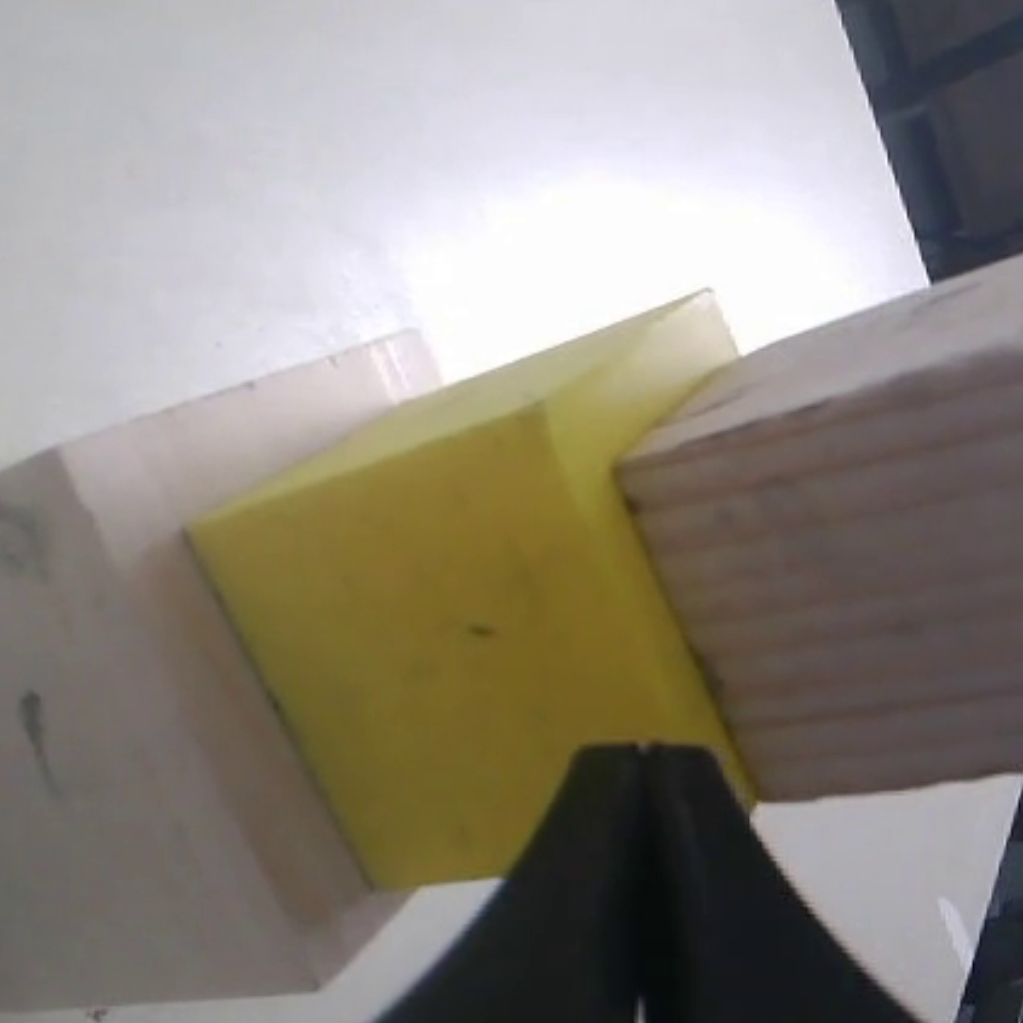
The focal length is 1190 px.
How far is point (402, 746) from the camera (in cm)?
16.1
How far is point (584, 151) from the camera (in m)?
0.464
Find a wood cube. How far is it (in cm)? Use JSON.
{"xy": [874, 521], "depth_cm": 12.5}
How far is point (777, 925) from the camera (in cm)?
8.3
